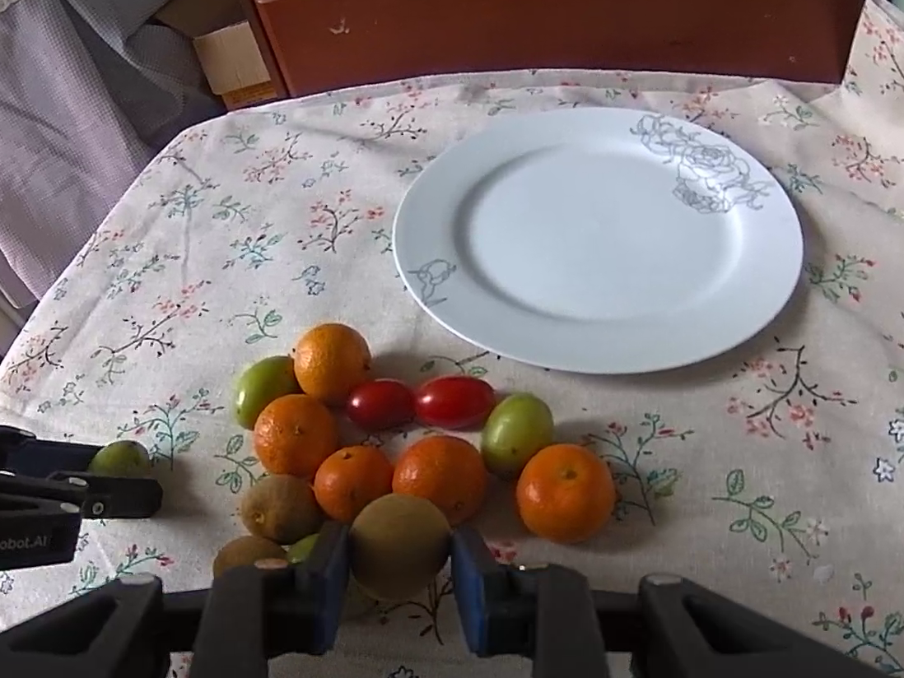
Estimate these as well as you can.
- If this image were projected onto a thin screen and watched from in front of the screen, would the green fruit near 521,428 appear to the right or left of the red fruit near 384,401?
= right
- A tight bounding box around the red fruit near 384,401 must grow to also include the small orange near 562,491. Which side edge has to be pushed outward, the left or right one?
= right
